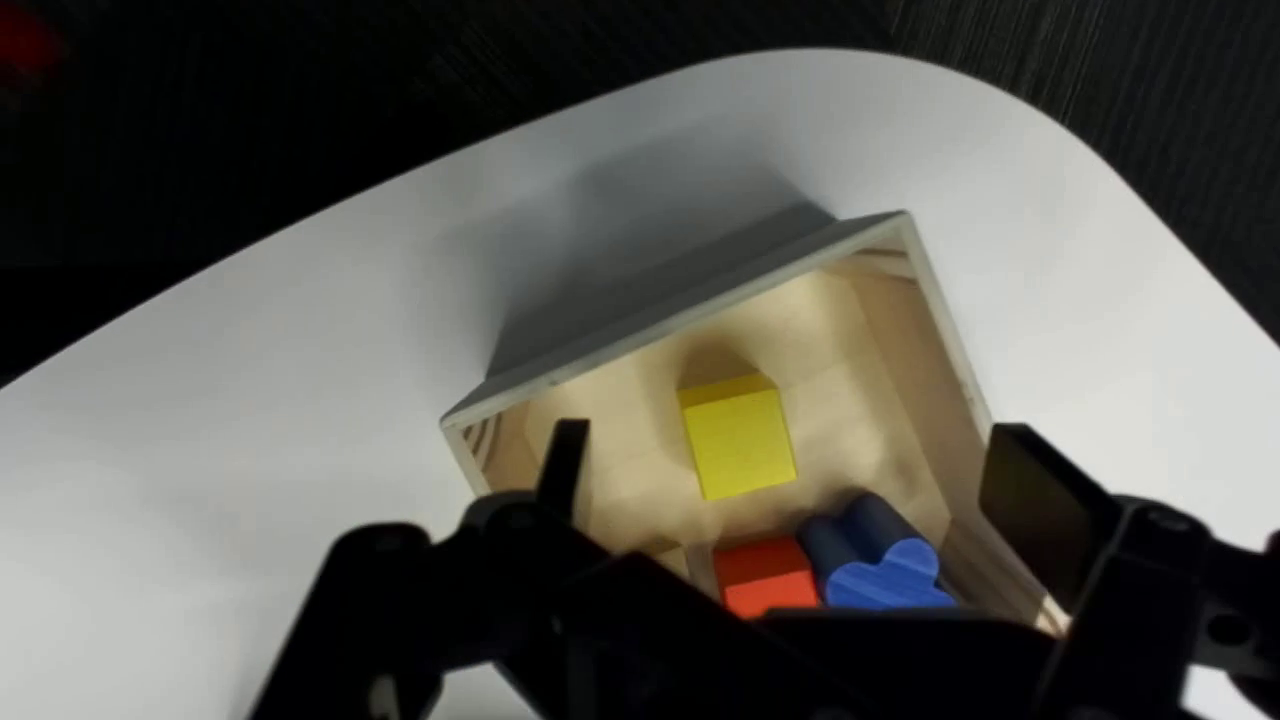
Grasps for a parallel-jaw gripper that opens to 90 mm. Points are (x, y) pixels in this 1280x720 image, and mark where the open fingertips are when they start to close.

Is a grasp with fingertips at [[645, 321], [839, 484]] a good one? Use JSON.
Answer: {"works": false, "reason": "blocked"}

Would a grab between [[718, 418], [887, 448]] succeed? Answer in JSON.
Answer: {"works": false, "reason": "finger_hits_object"}

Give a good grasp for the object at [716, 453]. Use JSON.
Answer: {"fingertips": [[653, 442], [804, 405]]}

